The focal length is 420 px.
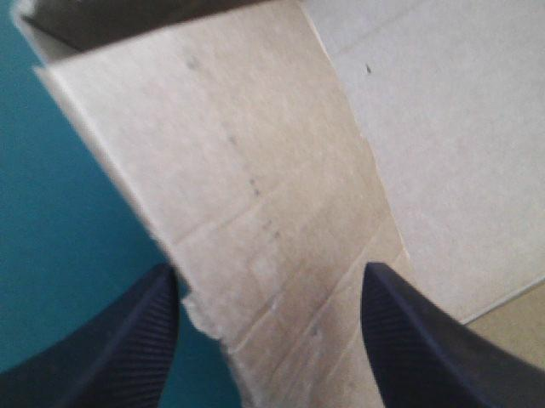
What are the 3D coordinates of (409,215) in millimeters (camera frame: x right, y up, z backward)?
(69, -16, -209)

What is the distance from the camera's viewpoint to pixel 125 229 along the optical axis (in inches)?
8.19

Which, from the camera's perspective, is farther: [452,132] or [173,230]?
[452,132]

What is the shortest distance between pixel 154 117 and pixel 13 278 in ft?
0.526

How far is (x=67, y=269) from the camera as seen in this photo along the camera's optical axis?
0.693 feet

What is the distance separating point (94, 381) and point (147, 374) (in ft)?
0.098

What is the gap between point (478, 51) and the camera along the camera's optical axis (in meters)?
0.196

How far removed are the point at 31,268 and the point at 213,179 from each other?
0.485 ft

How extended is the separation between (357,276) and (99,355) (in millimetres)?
114

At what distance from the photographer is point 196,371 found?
8.67 inches

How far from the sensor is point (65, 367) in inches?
2.71

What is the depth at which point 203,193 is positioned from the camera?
11.0cm

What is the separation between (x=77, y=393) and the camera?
61mm

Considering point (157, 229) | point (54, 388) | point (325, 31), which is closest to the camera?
point (54, 388)

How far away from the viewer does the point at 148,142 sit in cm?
10.0

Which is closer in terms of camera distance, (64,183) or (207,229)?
(207,229)

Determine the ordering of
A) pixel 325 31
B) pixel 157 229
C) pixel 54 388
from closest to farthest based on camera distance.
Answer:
pixel 54 388, pixel 157 229, pixel 325 31

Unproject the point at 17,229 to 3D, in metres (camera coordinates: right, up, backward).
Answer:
(-0.123, -0.023, -0.208)

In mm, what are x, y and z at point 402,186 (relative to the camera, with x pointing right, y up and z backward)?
(65, -2, -207)

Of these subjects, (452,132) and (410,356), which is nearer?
(410,356)

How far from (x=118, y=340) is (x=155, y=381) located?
0.027 metres

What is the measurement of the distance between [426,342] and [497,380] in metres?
0.014

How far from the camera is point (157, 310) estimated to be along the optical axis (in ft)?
0.322
